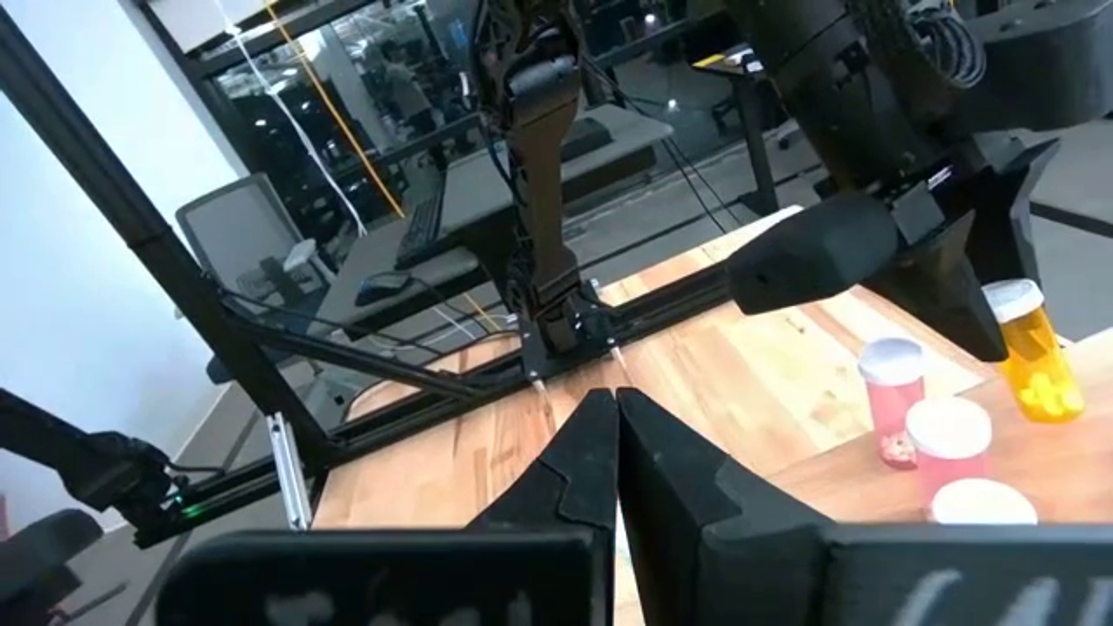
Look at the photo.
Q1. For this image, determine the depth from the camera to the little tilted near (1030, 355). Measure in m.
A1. about 0.262 metres

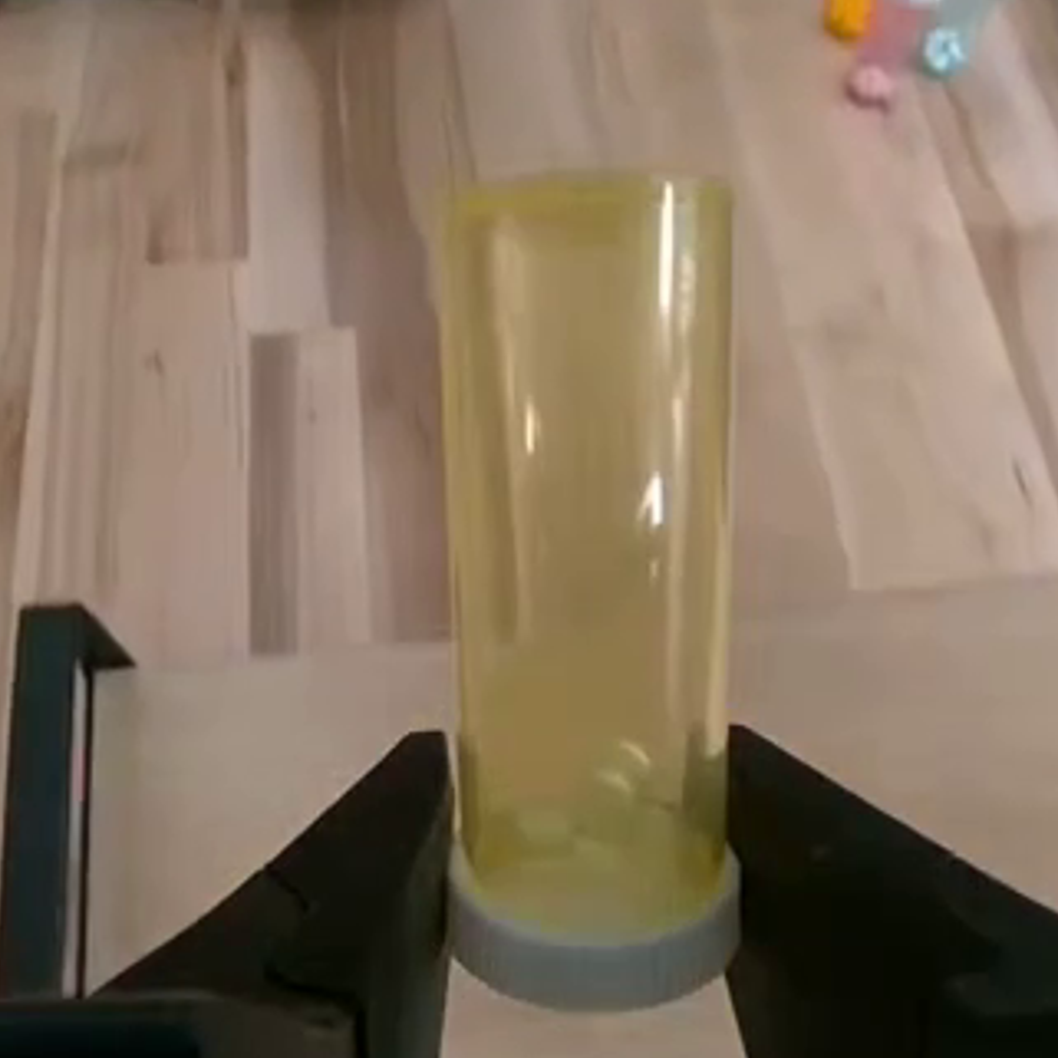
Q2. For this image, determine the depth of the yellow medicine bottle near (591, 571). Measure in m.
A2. about 0.089 metres

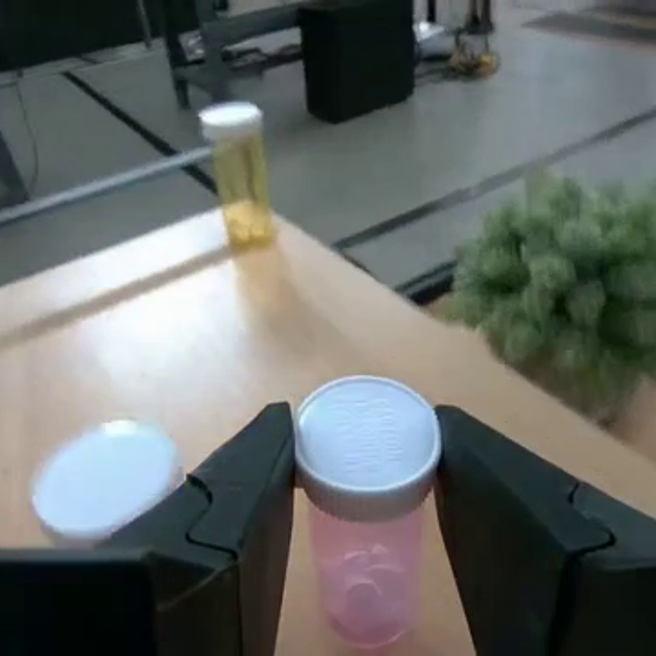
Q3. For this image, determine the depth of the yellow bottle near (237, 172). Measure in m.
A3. about 0.265 metres

